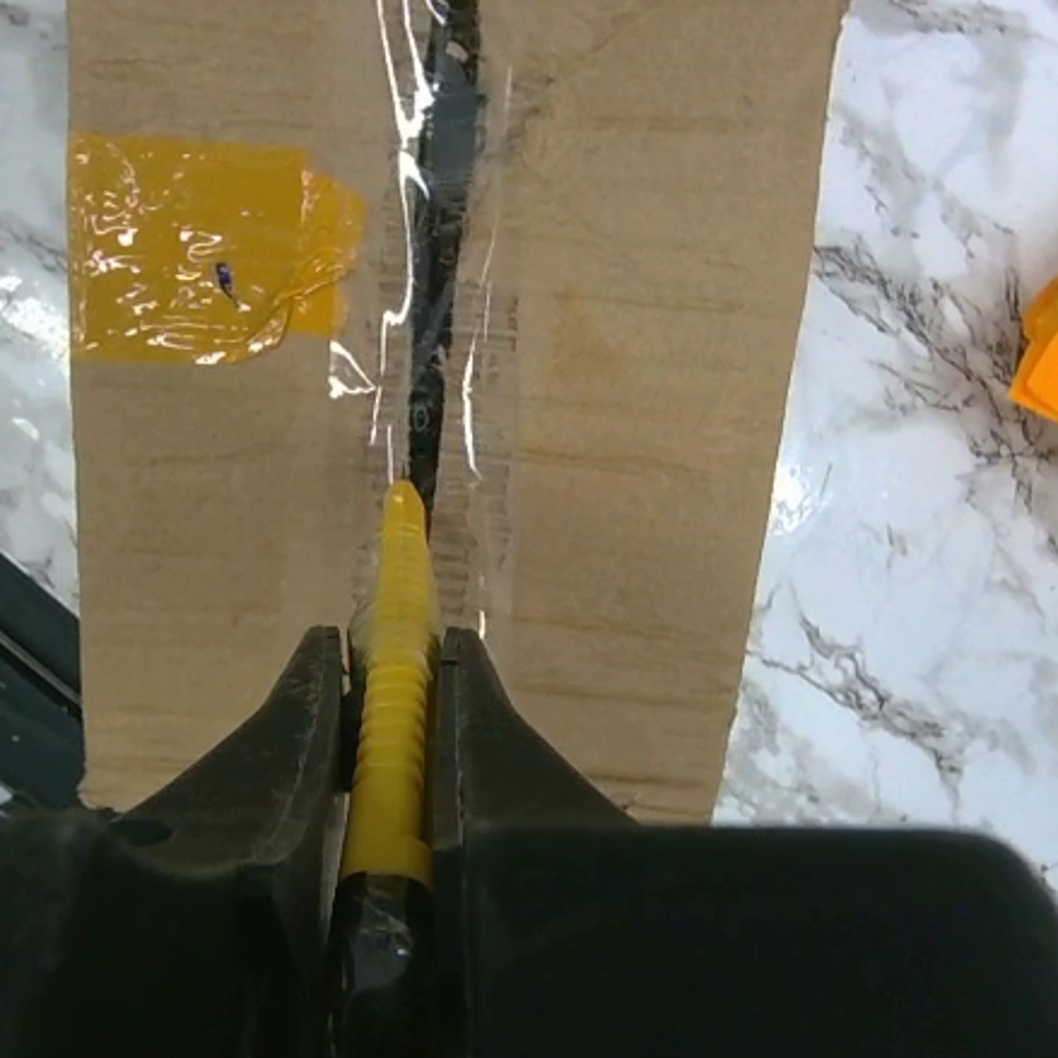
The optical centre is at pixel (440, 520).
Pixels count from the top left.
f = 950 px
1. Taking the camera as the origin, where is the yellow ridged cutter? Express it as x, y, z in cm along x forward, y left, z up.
[14.3, 0.7, -0.8]
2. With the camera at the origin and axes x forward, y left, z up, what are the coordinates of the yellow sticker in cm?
[20.2, 5.0, 5.8]
